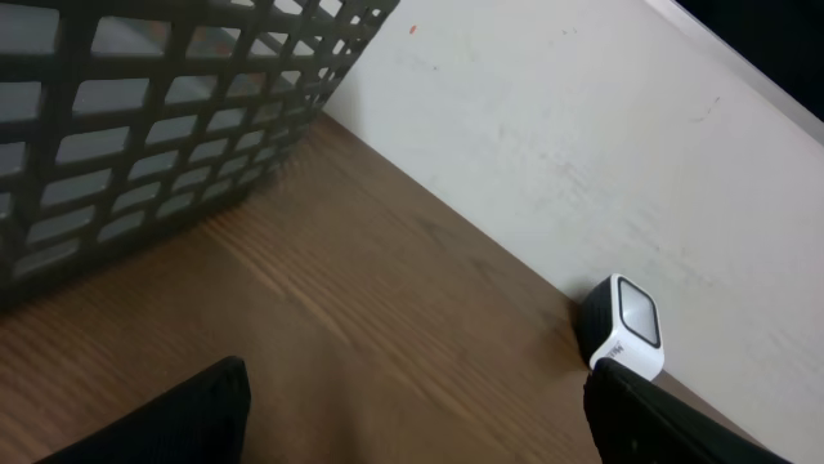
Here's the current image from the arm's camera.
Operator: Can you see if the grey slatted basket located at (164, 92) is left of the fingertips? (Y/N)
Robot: Y
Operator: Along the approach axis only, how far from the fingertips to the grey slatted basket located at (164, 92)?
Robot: 9.9cm
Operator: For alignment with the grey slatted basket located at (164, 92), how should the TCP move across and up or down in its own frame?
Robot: left by 9.7cm and up by 5.0cm
